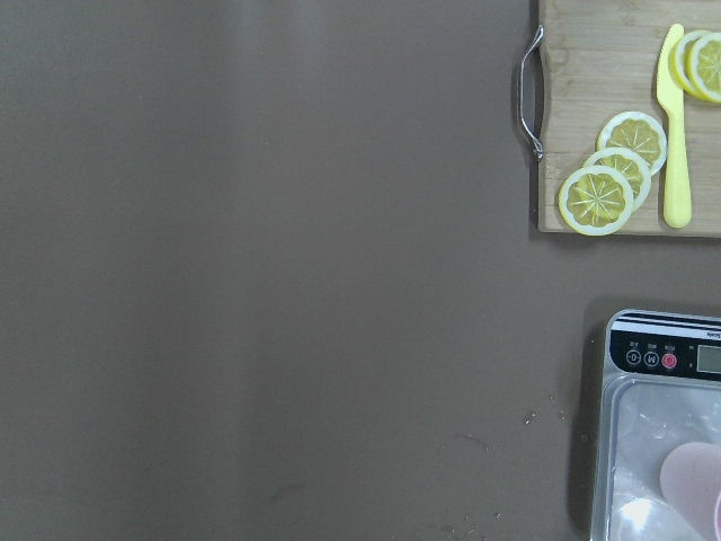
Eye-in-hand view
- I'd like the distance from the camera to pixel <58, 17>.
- around 0.457 meters
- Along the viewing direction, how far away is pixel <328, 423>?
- around 0.439 meters
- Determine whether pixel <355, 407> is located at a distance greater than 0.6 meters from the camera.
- no
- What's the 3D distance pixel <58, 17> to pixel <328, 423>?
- around 0.424 meters
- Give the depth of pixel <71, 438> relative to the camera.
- around 0.436 meters
